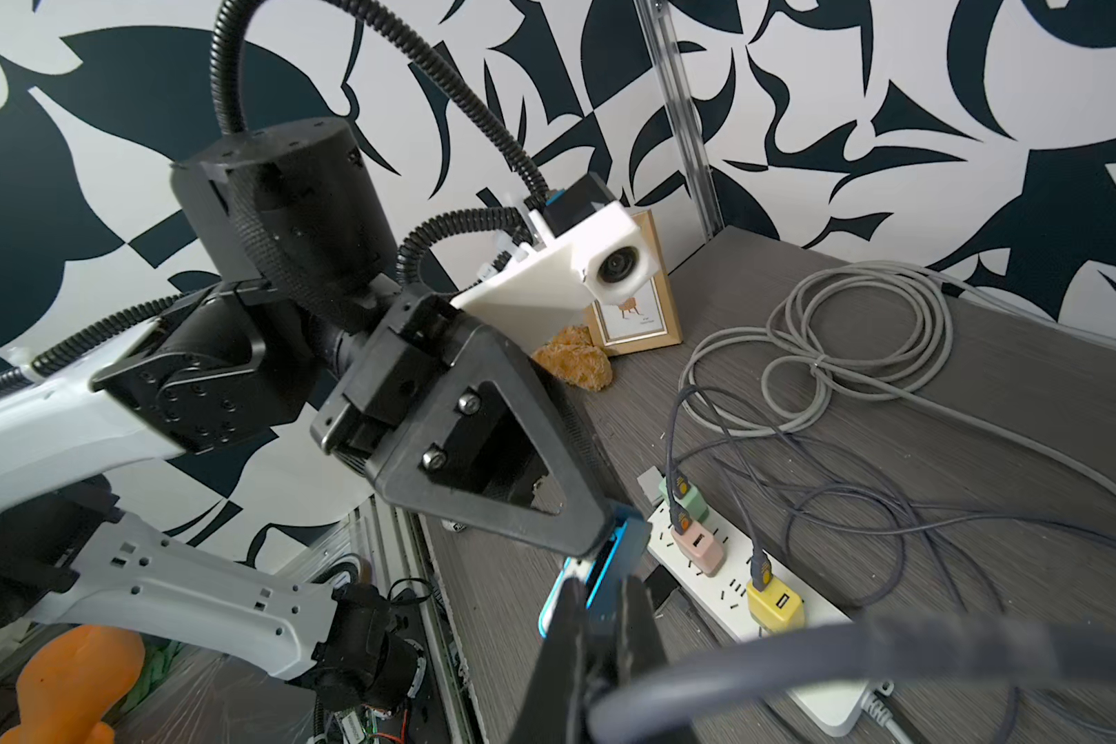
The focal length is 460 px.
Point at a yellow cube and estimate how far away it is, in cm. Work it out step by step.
Location: (775, 604)
Edges: (749, 609), (802, 600)
Span in pixels = √((802 - 749)² + (609 - 600)²) = 54 px
Real span ≈ 4.3 cm
Distance from the camera = focal length · real span / span in pixels = 460 · 4.3 / 54 = 36.6 cm
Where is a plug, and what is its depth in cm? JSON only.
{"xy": [696, 541], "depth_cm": 43.8}
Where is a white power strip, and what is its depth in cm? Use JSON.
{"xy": [830, 702], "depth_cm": 34.6}
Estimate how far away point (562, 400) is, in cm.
19.7
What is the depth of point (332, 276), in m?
0.20
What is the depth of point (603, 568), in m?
0.14
